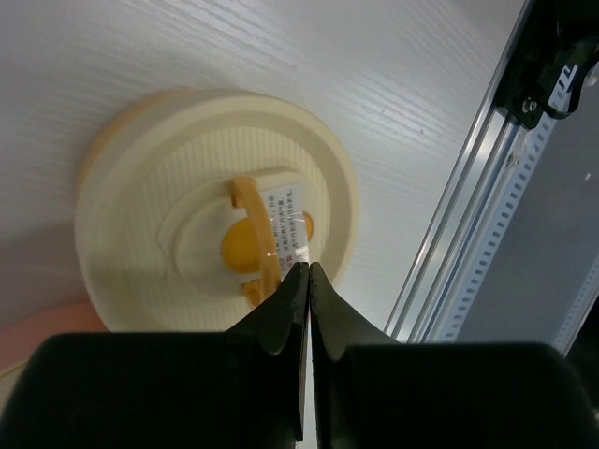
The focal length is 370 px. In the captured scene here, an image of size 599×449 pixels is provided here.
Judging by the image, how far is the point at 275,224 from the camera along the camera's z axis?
0.481 feet

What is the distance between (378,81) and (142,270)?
18.5 centimetres

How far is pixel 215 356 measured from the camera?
33 mm

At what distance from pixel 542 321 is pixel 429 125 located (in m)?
0.457

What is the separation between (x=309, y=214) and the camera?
156 millimetres

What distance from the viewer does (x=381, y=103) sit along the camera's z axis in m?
0.243

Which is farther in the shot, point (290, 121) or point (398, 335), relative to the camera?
point (398, 335)

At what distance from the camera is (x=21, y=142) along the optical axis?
0.144m

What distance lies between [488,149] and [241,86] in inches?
9.62

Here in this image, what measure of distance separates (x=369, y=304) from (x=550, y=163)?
27.3 cm

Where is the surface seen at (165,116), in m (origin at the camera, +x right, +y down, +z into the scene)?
(-0.044, -0.034, 0.115)

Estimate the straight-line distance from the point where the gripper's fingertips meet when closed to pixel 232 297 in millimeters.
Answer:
33

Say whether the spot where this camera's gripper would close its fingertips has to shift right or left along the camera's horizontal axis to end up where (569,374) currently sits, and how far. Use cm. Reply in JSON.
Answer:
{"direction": "right", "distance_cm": 2.2}

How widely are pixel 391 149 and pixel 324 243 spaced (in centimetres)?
12.5

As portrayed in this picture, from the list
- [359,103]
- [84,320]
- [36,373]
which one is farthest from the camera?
[359,103]

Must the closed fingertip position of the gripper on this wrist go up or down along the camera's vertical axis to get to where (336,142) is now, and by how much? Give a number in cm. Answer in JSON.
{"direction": "up", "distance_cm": 5.3}

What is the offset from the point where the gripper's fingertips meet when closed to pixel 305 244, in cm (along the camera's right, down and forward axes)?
(0.0, -1.1, 0.7)

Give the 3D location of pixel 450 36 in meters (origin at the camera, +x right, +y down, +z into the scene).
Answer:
(0.105, -0.135, 0.259)

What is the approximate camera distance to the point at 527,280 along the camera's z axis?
0.477m

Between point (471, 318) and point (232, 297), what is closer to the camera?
point (232, 297)

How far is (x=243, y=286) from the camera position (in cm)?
15.0

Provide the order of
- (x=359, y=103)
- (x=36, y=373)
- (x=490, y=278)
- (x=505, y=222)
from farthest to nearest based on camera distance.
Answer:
1. (x=490, y=278)
2. (x=505, y=222)
3. (x=359, y=103)
4. (x=36, y=373)

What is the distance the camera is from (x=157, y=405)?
3.0 centimetres

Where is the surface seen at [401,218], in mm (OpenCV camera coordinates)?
(79, -5, 295)

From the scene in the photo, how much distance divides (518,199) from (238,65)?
1.107ft

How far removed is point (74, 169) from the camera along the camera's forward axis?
15.8 cm

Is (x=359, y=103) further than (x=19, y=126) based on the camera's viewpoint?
Yes
